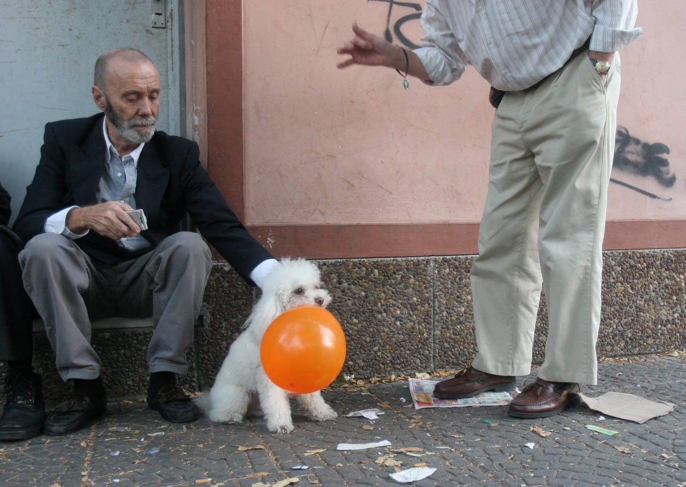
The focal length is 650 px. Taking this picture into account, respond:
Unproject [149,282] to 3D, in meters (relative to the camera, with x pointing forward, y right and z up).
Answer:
(2.98, -0.89, -0.18)

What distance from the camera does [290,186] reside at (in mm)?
3582

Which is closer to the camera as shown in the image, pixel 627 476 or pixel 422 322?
pixel 627 476

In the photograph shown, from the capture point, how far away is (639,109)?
4137 millimetres

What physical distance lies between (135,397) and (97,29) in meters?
2.04

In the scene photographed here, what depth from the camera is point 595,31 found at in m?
2.53

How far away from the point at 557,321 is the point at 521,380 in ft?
2.86

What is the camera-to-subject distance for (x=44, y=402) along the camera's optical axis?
2973mm

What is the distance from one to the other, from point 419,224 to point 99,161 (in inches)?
69.1

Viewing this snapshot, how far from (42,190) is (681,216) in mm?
3817

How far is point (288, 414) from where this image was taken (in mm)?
2711

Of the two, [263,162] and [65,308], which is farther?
[263,162]

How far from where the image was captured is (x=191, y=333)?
287 cm

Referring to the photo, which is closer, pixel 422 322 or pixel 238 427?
pixel 238 427

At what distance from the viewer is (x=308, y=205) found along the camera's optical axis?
3613 mm

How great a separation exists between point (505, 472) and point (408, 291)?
5.04 ft

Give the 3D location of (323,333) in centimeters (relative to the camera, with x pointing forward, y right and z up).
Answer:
(242, -7, -34)

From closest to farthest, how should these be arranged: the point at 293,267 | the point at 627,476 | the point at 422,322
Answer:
the point at 627,476 < the point at 293,267 < the point at 422,322

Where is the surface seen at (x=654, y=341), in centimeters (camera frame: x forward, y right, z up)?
(405, 195, -62)

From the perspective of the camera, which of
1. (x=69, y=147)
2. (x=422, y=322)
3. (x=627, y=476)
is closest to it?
(x=627, y=476)

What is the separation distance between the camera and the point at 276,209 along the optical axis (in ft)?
11.7

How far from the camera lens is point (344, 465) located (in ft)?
7.54

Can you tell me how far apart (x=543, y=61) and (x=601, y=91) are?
26cm
